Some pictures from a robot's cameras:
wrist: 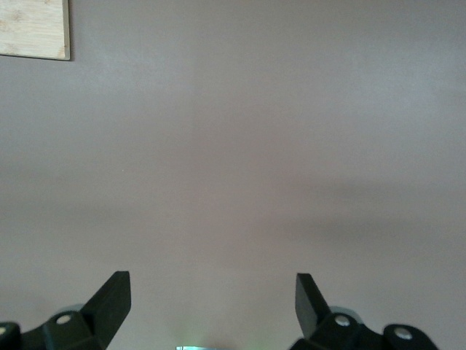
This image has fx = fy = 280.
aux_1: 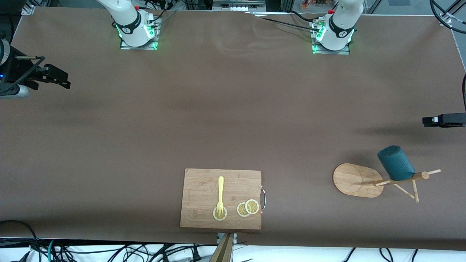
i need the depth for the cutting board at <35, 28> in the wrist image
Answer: 0.504 m.
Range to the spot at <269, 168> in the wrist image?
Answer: 0.568 m.
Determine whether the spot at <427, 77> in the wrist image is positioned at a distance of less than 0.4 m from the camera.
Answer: No.
